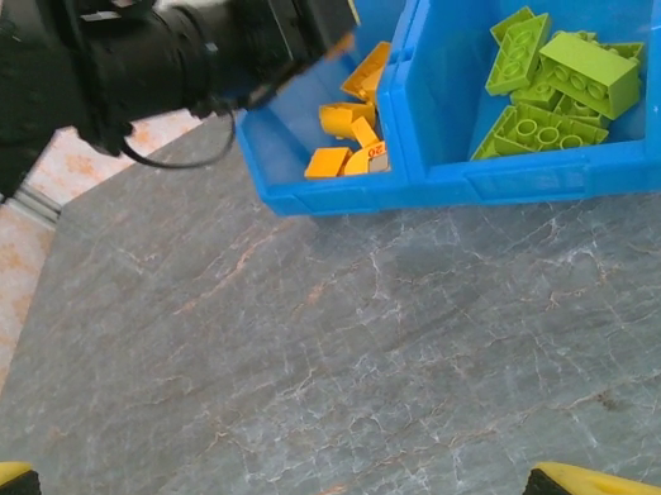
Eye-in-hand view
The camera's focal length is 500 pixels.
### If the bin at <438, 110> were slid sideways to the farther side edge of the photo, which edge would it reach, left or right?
left

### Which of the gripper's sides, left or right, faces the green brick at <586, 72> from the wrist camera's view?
right

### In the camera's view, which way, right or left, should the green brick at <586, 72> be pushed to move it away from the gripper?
right

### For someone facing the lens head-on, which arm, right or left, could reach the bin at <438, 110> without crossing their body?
left

